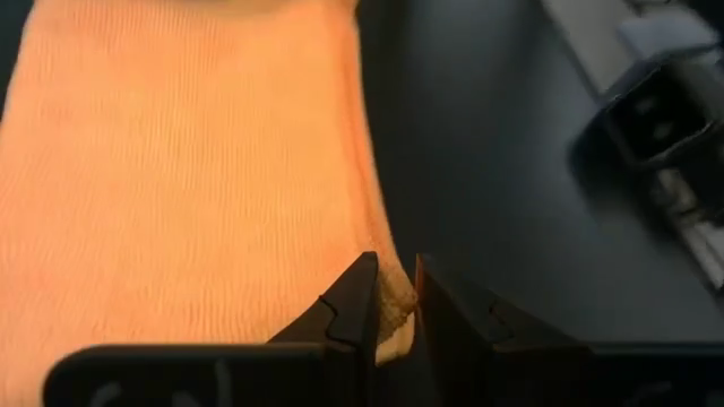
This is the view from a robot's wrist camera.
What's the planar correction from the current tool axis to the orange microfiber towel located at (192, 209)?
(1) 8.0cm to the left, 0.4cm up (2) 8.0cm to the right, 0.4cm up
(1)
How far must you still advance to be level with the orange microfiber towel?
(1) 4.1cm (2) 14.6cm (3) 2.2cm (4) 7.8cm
(1)
